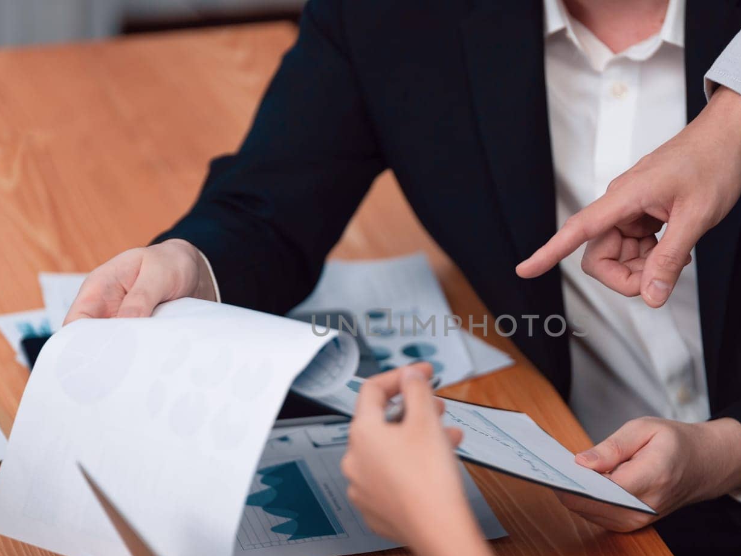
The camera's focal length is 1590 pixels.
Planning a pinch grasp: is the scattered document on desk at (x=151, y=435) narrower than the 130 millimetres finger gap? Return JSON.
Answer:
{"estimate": false}
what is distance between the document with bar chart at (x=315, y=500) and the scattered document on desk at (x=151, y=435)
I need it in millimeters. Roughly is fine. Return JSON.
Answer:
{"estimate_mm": 198}
